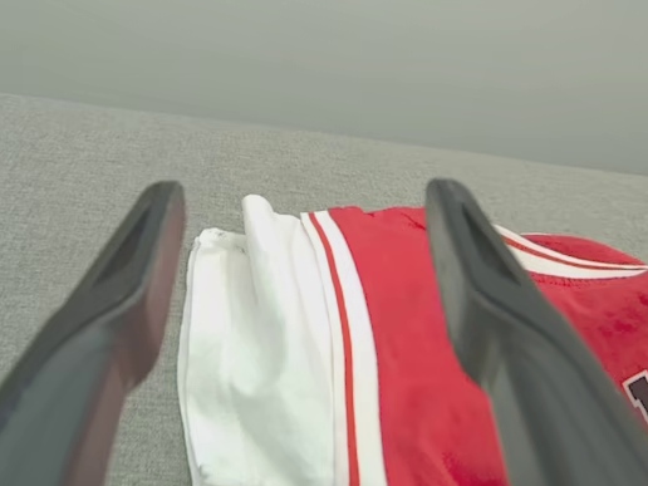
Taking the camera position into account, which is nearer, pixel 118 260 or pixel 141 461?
pixel 118 260

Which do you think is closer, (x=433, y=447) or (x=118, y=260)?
(x=118, y=260)

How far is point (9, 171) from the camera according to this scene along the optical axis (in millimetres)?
315

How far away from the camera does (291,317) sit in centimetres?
25.2

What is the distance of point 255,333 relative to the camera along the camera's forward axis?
0.836ft

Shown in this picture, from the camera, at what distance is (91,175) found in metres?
0.327

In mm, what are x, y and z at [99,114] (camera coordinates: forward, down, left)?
(393, -85, 150)

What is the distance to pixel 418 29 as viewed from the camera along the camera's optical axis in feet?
2.059

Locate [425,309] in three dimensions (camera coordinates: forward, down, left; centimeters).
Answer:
(28.3, 2.9, -4.4)

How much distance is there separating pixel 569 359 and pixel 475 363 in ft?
0.045

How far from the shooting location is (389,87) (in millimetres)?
668

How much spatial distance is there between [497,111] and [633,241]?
336 mm

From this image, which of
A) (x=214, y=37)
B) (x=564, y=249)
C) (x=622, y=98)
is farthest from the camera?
(x=622, y=98)

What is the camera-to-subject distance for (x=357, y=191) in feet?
1.232

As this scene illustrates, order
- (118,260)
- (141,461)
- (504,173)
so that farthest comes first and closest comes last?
(504,173) → (141,461) → (118,260)

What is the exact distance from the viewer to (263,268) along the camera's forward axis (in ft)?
0.879

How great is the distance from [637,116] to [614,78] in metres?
0.063

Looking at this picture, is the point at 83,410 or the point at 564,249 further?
the point at 564,249

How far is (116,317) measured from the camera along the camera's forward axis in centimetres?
7.6

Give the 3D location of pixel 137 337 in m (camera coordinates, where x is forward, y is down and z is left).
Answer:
(0.080, 0.012, 0.024)

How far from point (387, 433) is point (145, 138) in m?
0.239

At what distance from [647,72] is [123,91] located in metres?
0.581

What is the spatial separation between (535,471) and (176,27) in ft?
2.006
